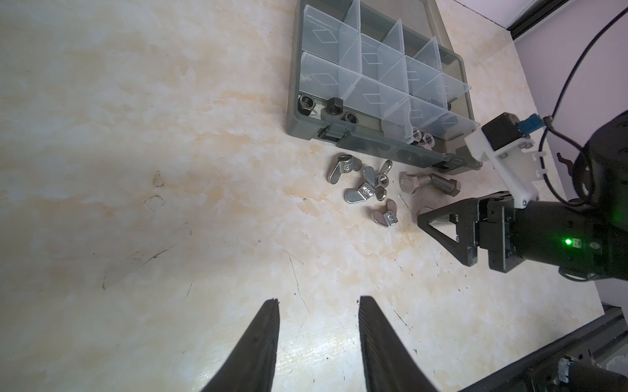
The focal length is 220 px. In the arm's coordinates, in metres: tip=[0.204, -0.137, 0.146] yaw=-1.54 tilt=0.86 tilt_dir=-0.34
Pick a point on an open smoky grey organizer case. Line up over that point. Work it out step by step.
Open smoky grey organizer case: at (293, 85)
Spot straight below the gripper: (261, 288)
Offset right in the image ≈ 0.011 m
Offset up in the image ≈ 0.191 m
Image right, in the arm's axes = (cos(yaw), sin(yaw)) = (cos(-1.54), sin(-1.54)) = (0.031, -1.000)
Image up, in the arm's axes = (-sin(yaw), cos(yaw)) = (1.000, 0.031)
Move = offset right × image right + offset up × image up = 0.011 × (0.031, -1.000) + 0.191 × (1.000, 0.031) = (0.191, -0.005) m
Target = tip + move = (0.204, -0.137) + (0.191, -0.005) = (0.395, -0.142) m
Distance to move = √(0.191² + (-0.005)²) = 0.191 m
Already lined up (within 0.02 m)? 0.191 ≥ 0.02, so no
